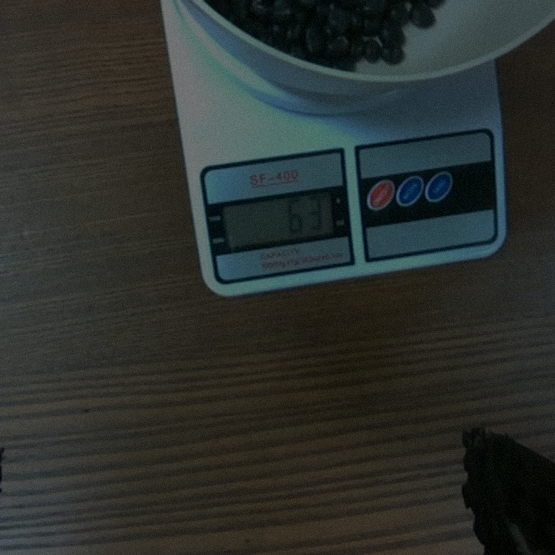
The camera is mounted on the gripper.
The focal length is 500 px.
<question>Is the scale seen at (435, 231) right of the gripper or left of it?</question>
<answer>right</answer>
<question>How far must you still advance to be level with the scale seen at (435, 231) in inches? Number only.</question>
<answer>6.3</answer>
